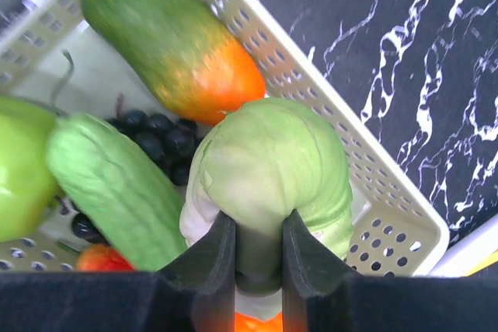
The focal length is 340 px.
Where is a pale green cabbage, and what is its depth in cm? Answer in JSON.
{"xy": [269, 165], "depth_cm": 12.8}
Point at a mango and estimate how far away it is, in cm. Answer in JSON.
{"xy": [168, 40], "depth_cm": 19.0}
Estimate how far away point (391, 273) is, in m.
0.245
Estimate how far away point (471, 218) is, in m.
0.349
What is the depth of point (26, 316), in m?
0.031
